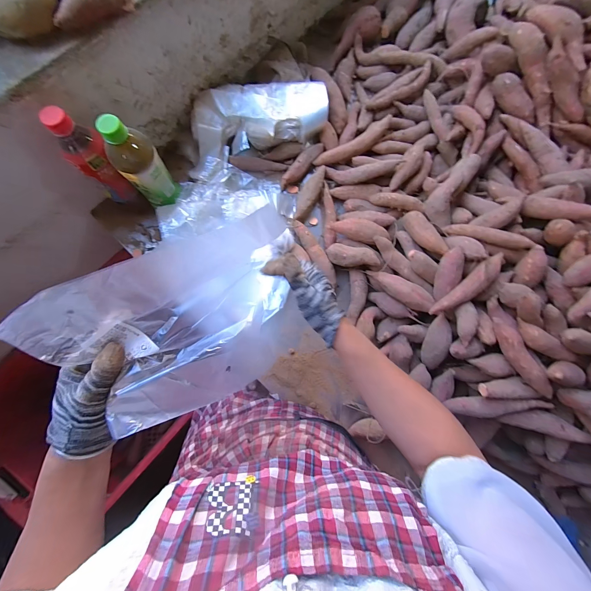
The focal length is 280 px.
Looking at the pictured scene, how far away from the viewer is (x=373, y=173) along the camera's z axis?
0.555m

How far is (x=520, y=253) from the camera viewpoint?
0.472 m

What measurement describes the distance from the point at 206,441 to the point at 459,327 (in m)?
0.462

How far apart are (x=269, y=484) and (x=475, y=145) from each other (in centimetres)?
68.7

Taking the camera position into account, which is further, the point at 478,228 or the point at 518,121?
the point at 518,121

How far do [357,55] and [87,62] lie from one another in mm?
559

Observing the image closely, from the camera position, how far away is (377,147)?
1.978 ft

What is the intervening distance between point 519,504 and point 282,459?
0.213 meters

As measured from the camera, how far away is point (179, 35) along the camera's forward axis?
1.472 ft

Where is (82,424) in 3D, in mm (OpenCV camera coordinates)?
(-198, 120, 257)

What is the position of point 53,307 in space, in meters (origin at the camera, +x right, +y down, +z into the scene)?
(-0.200, 0.010, 0.229)

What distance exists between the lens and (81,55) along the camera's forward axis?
37.0 cm

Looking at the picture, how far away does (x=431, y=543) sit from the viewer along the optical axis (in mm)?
216

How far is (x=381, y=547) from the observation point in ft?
0.653

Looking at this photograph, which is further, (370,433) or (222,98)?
(222,98)

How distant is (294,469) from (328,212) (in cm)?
46.9

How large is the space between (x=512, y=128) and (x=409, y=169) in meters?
0.215

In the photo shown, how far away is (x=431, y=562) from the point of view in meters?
0.202

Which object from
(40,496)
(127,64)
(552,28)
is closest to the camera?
(40,496)

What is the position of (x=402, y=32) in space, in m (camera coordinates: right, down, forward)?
(0.256, -0.627, 0.660)

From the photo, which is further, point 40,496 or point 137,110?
point 137,110

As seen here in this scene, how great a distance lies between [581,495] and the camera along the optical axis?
51.3 cm

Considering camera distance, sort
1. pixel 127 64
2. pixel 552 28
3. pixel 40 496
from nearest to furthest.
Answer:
pixel 40 496 < pixel 127 64 < pixel 552 28
